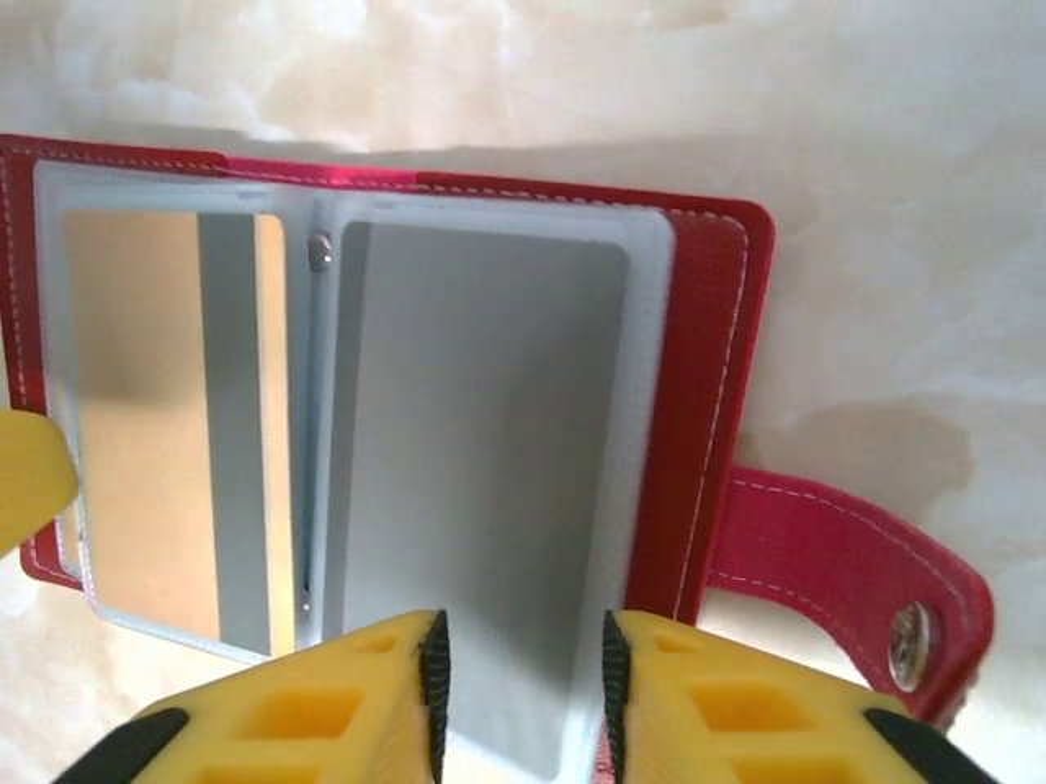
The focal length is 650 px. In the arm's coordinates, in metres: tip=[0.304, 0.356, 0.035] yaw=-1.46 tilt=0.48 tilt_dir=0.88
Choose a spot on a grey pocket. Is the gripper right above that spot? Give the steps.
Grey pocket: pixel (492, 425)
Going straight down, the gripper lands at: (551, 609)
Gap right in the image ≈ -0.009 m
Gap up in the image ≈ 0.030 m
Image right, in the arm's axes = (cos(yaw), sin(yaw)) = (cos(-1.46), sin(-1.46)) = (0.111, -0.994)
Image up, in the arm's axes = (-sin(yaw), cos(yaw)) = (0.994, 0.111)
Move = gap right × image right + gap up × image up = -0.009 × (0.111, -0.994) + 0.030 × (0.994, 0.111) = (0.029, 0.012) m
Goal = tip + move = (0.304, 0.356) + (0.029, 0.012) = (0.333, 0.368) m
Length of the move = √(0.029² + 0.012²) = 0.031 m
Lined up (within 0.02 m)? 0.031 ≥ 0.02, so no
